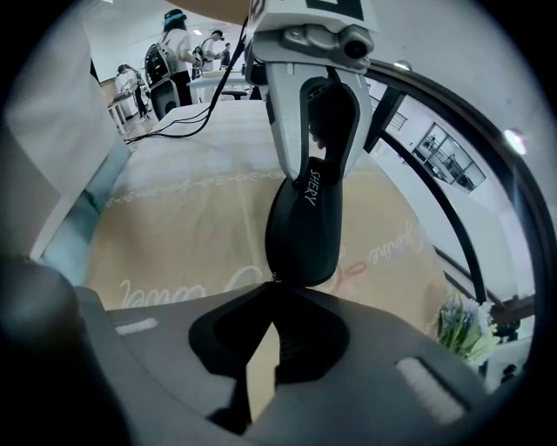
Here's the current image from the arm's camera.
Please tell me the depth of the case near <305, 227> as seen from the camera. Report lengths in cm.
Approximately 10.1 centimeters.

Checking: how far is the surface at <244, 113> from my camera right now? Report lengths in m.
About 0.321 meters.

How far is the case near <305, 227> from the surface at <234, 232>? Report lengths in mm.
I get 79 millimeters.

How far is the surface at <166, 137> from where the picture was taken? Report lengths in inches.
I'd say 9.0 inches.

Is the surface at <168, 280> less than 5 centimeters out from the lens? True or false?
false

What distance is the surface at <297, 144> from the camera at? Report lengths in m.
I'd say 0.090 meters.

